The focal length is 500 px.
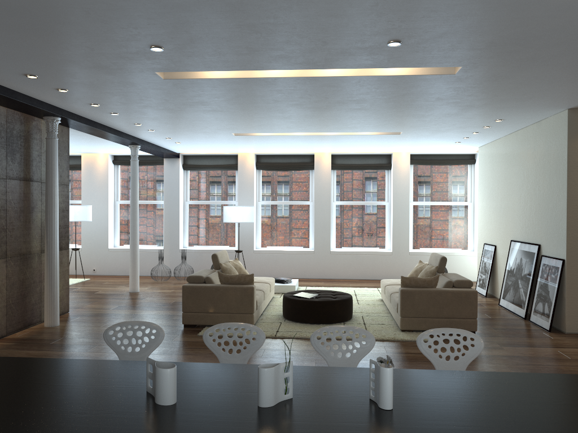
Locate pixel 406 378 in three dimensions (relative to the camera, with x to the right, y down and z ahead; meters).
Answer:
(0.62, 0.86, 2.65)

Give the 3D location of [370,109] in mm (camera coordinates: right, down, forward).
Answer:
(1098, -1448, 6739)

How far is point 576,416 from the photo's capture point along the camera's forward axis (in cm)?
216

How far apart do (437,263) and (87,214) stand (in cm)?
781

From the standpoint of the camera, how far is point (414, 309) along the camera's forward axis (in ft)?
21.7

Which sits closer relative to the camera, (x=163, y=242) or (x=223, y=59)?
(x=223, y=59)

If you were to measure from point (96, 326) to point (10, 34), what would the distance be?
422 cm

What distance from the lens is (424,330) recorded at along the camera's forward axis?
671 centimetres

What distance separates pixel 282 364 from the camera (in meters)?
2.32

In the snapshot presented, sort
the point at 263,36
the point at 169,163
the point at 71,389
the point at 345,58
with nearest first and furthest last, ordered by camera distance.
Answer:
the point at 71,389 < the point at 263,36 < the point at 345,58 < the point at 169,163

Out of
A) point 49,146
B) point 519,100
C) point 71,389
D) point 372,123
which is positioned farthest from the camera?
point 372,123

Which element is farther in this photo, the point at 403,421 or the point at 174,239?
the point at 174,239

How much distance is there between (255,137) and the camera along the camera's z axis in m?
9.43

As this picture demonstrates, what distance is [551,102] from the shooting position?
6.27m

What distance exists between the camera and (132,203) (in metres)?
9.83

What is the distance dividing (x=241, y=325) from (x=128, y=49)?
8.42 feet

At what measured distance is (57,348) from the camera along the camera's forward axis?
5837 millimetres

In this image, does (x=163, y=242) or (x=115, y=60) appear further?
(x=163, y=242)

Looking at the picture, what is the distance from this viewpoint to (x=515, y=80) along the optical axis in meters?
5.26

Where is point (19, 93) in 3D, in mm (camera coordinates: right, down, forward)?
(-3173, -1445, 5894)

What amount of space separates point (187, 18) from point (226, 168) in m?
8.76

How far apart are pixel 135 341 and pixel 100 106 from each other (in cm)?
312

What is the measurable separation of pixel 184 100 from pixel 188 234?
664 cm
